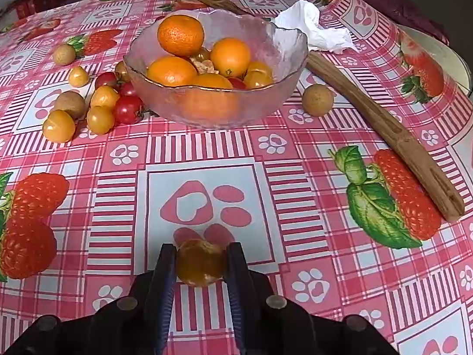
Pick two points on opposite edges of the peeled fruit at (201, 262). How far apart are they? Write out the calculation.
Physical size: about 2.2 cm
Edge pixels: (201, 238), (201, 286)
Size in pixels = 286 - 238 = 48 px
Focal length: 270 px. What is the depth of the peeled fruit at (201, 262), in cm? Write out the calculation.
Depth = focal length * physical size / size in pixels = 270 * 2.2 / 48 = 12.4 cm
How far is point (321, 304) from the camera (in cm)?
11.2
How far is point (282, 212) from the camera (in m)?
0.142
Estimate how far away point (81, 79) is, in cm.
21.3
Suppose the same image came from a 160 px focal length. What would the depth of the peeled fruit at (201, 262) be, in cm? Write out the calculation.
Depth = focal length * physical size / size in pixels = 160 * 2.2 / 48 = 7.3 cm
